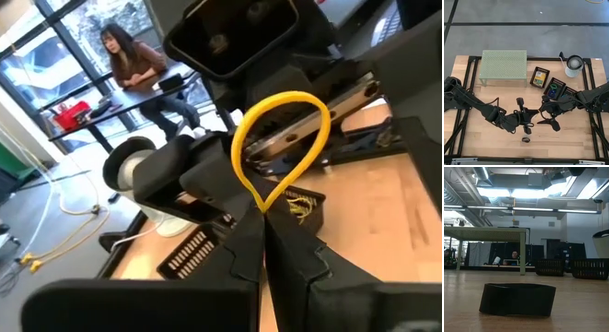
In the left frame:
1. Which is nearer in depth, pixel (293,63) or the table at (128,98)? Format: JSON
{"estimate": "pixel (293,63)"}
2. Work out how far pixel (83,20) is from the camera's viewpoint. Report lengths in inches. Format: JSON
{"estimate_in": 140.8}
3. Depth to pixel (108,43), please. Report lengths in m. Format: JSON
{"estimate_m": 2.630}
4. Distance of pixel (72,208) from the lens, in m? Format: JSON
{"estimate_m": 3.355}
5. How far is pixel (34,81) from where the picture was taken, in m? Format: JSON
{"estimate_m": 4.198}
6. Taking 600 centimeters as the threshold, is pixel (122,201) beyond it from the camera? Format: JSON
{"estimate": false}
